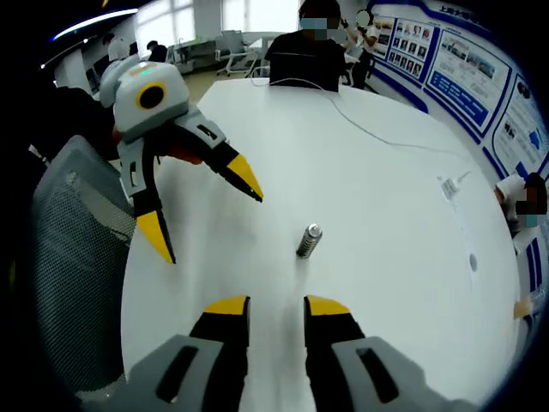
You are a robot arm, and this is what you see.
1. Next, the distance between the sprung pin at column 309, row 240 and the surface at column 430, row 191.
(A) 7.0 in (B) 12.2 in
B
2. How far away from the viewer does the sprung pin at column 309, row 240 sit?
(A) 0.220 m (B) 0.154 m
B
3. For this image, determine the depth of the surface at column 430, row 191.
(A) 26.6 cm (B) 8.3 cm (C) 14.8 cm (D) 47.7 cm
A
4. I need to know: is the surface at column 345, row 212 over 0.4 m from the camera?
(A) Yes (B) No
B
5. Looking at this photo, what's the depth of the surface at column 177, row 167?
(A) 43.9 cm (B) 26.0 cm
B
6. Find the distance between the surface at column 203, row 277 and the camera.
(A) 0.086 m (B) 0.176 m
B
